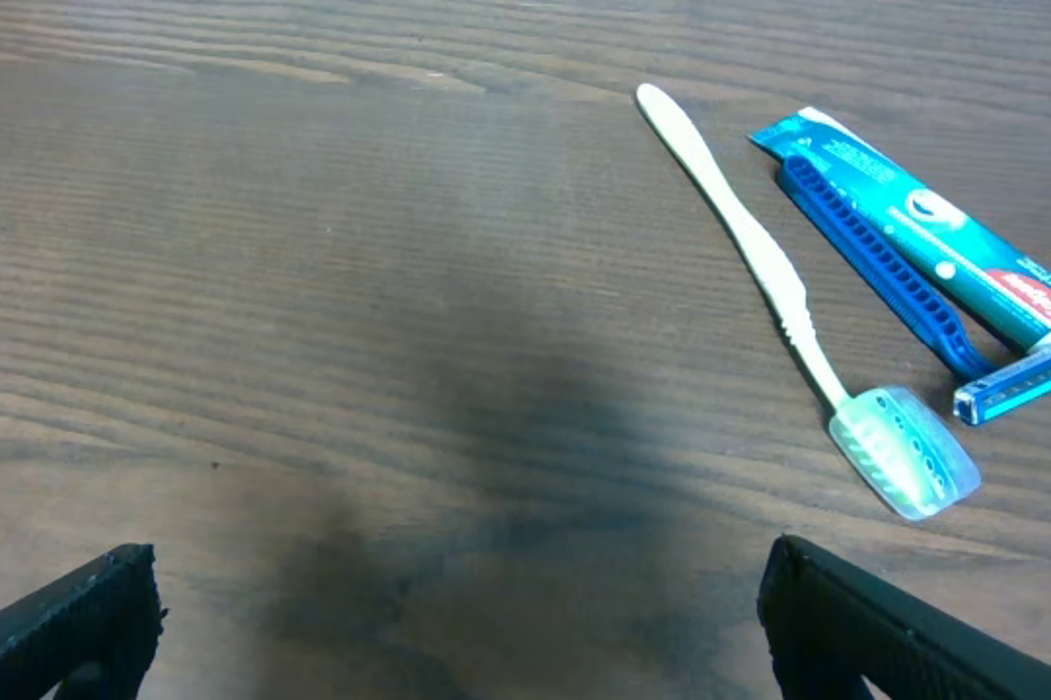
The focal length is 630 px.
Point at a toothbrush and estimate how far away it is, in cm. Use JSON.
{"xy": [906, 455], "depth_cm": 17.7}
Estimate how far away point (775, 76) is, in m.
0.279
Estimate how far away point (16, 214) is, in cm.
24.7
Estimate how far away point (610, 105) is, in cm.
27.1
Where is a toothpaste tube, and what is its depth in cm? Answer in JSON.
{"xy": [989, 275], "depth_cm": 20.3}
